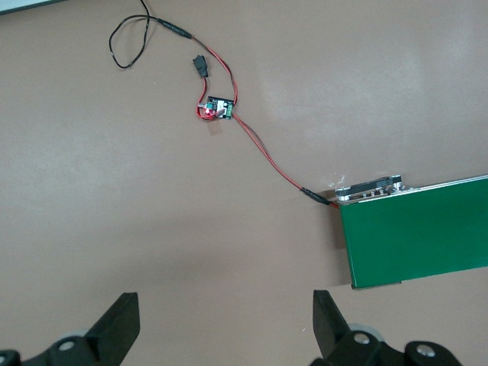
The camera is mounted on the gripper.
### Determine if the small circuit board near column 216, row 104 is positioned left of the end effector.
Yes.

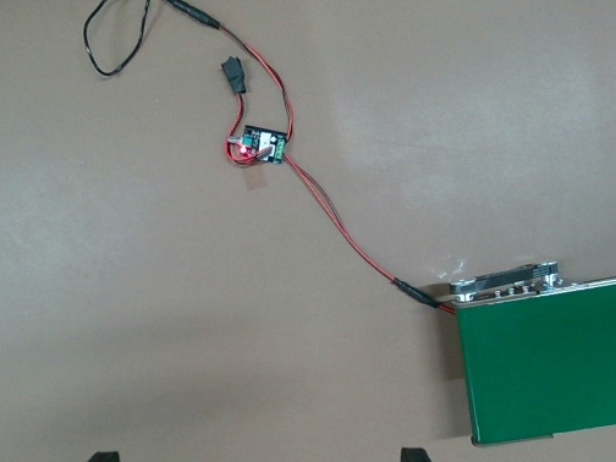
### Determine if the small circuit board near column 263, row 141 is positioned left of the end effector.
Yes.

